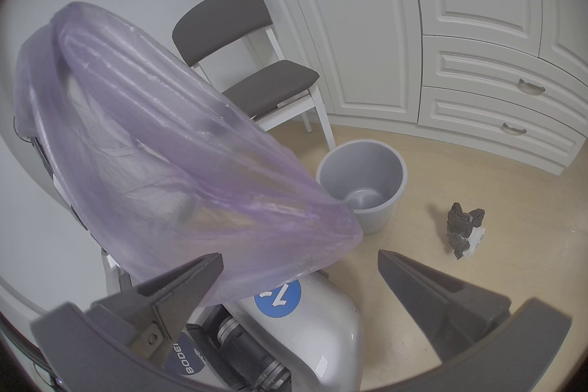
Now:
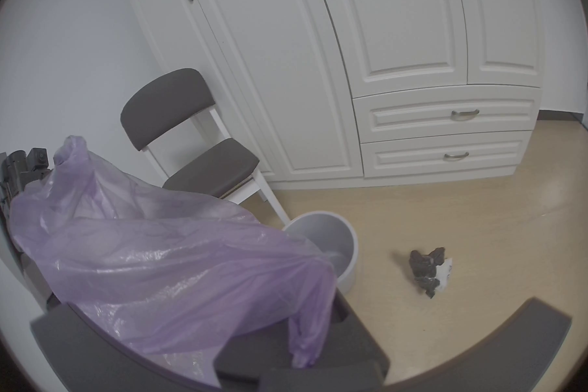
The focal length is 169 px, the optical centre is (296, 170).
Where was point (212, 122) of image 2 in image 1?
[266, 44]
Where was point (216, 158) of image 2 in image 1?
[271, 74]
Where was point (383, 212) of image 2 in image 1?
[429, 164]
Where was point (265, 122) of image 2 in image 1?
[324, 46]
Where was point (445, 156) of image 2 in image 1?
[504, 126]
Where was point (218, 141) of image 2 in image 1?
[271, 62]
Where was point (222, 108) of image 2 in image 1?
[279, 31]
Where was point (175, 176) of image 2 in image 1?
[225, 92]
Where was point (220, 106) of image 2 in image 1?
[276, 29]
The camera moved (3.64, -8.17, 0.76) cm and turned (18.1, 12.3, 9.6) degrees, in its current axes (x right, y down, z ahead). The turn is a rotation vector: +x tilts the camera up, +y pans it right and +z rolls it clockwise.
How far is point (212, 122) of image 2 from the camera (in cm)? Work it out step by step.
Same point in image 1: (266, 44)
Lens distortion: too large to triangulate
Estimated depth ≈ 77.0 cm
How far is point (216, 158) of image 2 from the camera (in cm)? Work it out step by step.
Same point in image 1: (271, 74)
Lens distortion: too large to triangulate
Estimated depth ≈ 56.3 cm
